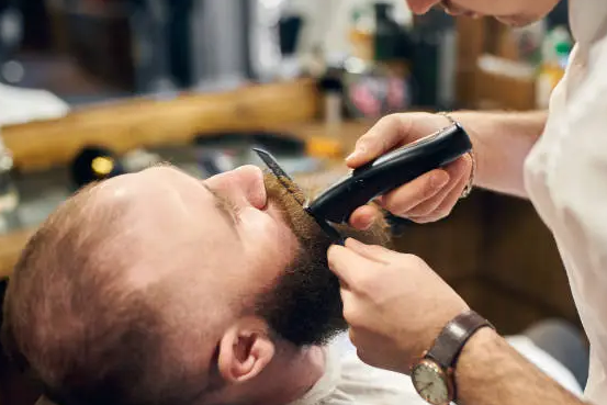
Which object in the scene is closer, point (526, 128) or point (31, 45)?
point (526, 128)

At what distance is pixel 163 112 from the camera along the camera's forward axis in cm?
233

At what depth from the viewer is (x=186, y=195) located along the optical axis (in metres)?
1.08

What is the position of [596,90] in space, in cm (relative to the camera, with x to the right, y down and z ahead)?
(34, -13, 85)

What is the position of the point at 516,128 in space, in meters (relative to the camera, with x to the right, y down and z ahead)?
(0.36, -0.13, 1.26)

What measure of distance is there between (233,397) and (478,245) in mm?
1731

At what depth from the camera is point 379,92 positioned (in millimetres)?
2527

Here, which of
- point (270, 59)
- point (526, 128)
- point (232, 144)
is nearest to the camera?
point (526, 128)

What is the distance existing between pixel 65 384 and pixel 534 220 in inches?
72.9

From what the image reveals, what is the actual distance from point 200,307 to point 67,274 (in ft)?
0.60

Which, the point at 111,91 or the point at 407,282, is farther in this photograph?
the point at 111,91

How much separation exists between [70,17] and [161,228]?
6.49 feet

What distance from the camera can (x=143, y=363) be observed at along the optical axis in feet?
3.30

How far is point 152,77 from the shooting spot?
2.52 metres

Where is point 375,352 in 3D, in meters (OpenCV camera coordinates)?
(0.09, 0.19, 0.91)

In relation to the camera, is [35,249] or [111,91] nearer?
[35,249]

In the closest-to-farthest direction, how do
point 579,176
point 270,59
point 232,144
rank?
point 579,176 → point 232,144 → point 270,59

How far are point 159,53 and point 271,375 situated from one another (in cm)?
171

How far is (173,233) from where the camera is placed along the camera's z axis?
1.03 meters

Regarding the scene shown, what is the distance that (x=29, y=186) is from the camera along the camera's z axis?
2045 mm

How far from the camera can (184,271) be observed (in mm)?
1013

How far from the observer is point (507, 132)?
1.26 m

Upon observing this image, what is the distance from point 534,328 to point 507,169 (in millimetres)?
699
